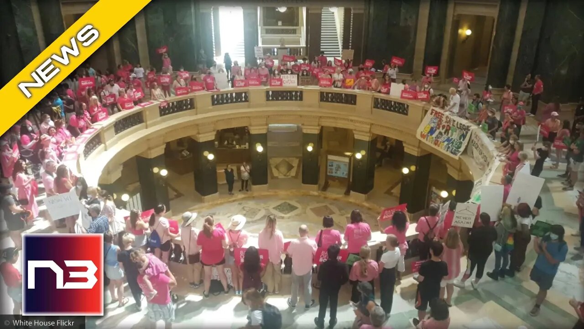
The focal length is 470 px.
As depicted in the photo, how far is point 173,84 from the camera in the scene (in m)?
20.3

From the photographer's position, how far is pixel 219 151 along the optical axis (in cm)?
2386

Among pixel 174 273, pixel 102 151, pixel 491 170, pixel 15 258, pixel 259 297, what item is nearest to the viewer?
pixel 259 297

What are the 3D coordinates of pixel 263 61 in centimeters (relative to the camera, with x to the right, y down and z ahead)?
(-133, -491, 2253)

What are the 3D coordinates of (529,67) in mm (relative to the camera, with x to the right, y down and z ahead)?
(9482, -3846, 18906)

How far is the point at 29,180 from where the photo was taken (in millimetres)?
10180

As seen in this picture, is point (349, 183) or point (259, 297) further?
point (349, 183)

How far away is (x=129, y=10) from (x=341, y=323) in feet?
23.4

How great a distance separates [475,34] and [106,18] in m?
21.2

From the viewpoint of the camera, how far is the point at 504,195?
10141 millimetres

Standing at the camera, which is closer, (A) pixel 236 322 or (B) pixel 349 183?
(A) pixel 236 322

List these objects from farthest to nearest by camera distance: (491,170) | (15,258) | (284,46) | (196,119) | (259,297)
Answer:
1. (284,46)
2. (196,119)
3. (491,170)
4. (15,258)
5. (259,297)

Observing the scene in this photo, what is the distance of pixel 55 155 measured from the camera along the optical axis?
11.5 meters

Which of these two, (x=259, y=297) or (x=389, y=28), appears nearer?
(x=259, y=297)

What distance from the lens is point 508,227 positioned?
345 inches

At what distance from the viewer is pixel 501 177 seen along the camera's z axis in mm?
11633

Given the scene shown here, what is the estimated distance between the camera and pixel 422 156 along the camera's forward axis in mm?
19297

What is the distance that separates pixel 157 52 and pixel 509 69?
51.3 ft

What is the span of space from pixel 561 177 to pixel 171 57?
1723cm

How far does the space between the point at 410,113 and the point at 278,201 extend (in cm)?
731

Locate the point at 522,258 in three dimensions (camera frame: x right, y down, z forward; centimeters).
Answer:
(443, 180, 912)

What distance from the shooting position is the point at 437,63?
22469mm

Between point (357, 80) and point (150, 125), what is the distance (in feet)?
28.3
